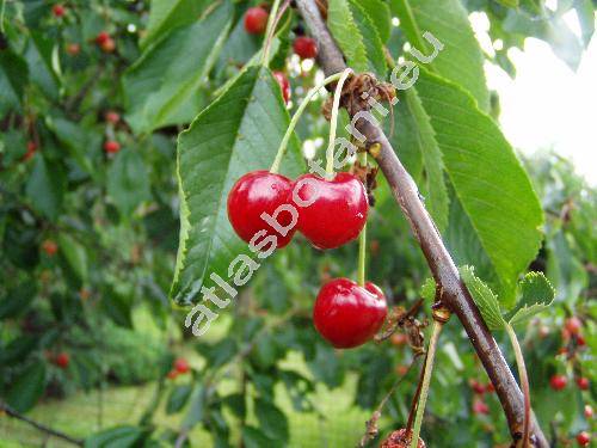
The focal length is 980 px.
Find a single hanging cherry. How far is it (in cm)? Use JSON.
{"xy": [332, 209], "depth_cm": 23.1}
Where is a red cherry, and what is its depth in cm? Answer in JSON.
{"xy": [260, 202], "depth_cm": 23.7}
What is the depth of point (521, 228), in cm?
27.0
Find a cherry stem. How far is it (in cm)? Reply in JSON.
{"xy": [362, 241], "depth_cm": 27.0}
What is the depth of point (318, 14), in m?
0.277
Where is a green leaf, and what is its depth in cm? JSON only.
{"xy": [216, 172], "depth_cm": 26.8}
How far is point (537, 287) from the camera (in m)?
0.231
